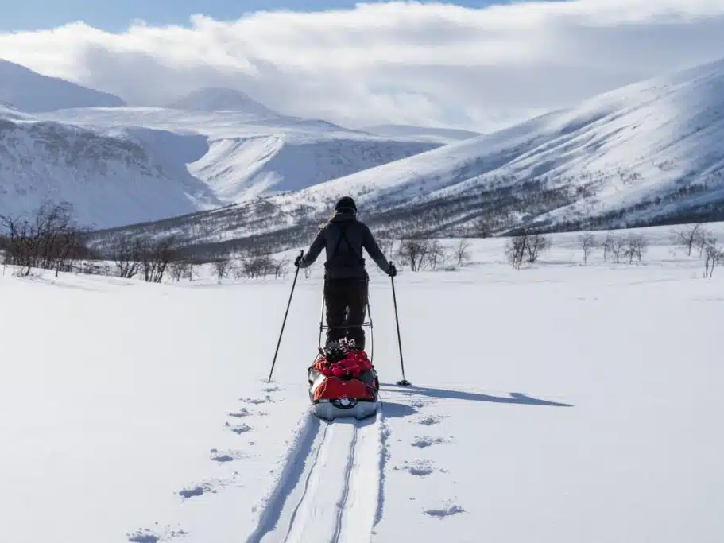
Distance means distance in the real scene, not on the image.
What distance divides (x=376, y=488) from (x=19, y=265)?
3046cm

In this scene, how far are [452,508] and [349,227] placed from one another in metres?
5.21

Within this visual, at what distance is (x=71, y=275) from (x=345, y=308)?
23179 millimetres

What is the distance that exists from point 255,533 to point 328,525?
0.49m

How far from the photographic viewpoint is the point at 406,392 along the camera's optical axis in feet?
30.1

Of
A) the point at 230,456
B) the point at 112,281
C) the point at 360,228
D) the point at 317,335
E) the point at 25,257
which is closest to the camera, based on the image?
the point at 230,456

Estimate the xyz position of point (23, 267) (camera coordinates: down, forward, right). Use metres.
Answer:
(-0.16, 28.24, -13.45)

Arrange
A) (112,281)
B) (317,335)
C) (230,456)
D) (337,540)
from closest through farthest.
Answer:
(337,540)
(230,456)
(317,335)
(112,281)

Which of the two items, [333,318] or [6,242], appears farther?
[6,242]

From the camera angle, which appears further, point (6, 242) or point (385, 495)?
point (6, 242)

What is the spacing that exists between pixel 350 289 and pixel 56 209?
120ft

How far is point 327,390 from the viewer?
303 inches

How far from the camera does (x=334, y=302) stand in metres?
9.70

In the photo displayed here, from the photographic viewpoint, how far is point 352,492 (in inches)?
209

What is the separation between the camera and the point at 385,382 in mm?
10219

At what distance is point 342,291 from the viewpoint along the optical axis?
9.64 metres

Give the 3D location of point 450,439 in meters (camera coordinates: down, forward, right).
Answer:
(1.57, 6.67, 0.83)

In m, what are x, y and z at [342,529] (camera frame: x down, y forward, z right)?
(1.68, 4.61, -0.13)

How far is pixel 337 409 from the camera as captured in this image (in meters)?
7.57

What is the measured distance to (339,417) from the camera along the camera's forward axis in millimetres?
7672

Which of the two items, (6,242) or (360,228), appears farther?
(6,242)

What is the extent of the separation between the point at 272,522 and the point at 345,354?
12.9ft

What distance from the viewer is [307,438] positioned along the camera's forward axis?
681 cm
